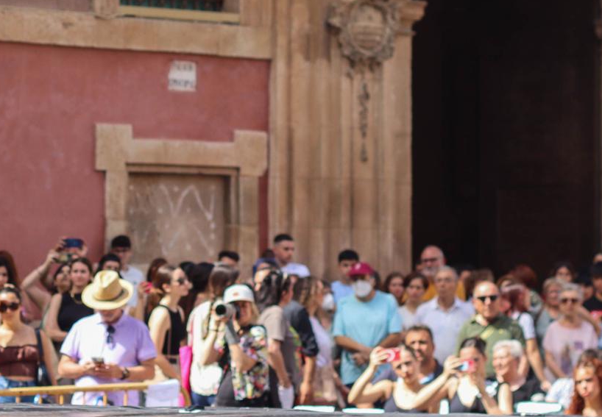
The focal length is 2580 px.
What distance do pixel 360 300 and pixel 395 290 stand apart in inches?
70.5

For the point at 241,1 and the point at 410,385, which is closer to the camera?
the point at 410,385

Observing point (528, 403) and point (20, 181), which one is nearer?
point (528, 403)

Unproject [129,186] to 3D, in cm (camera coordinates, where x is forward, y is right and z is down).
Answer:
(2072, -138, -18)

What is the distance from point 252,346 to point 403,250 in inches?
351

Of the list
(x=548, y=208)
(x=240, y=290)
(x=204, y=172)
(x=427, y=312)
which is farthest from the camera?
(x=548, y=208)

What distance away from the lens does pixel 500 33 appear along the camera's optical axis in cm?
2662

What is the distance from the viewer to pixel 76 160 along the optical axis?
20285mm

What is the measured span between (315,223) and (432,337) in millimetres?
6436

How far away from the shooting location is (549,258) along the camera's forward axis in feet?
84.9

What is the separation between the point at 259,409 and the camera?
11.7 meters

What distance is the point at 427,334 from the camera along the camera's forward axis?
46.0ft

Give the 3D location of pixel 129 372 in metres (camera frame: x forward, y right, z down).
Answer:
(13.62, -0.90, 0.86)

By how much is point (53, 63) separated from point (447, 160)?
7937 mm

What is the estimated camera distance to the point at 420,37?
1095 inches

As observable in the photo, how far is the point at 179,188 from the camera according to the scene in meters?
21.0

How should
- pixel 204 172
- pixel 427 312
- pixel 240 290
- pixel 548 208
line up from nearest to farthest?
pixel 240 290 → pixel 427 312 → pixel 204 172 → pixel 548 208

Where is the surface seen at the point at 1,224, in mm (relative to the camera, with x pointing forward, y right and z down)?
(19872, -2311, 126)

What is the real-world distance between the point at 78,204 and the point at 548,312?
4.30m

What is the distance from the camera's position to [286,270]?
1795cm

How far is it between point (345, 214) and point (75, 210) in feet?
7.98

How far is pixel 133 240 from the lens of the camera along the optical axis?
20.9 m
